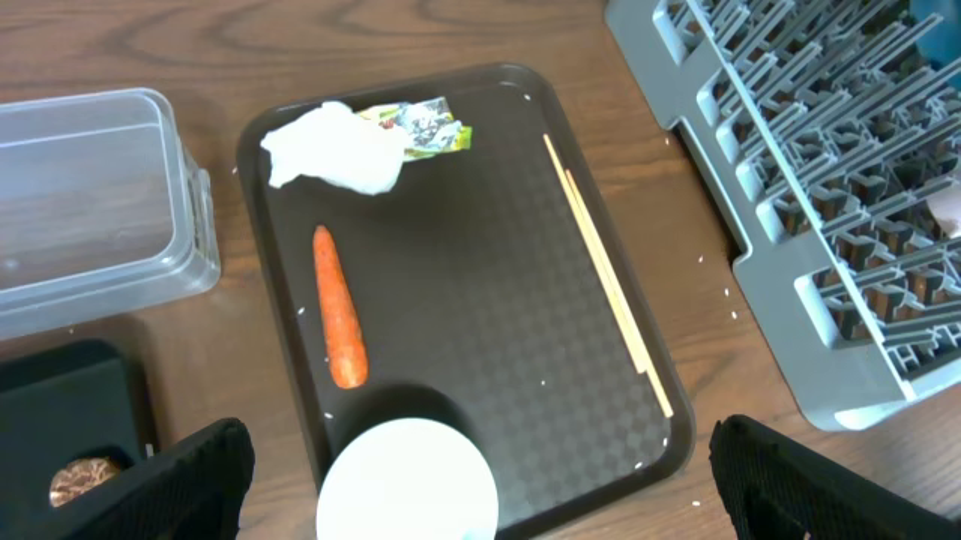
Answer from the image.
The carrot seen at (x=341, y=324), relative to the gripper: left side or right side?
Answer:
left
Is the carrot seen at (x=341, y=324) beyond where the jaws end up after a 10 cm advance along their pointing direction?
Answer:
yes
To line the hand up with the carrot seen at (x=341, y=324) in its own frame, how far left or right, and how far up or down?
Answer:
left by 11.0 cm; down by 13.0 cm
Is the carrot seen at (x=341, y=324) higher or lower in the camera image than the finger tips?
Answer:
higher
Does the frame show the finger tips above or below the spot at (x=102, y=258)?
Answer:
below
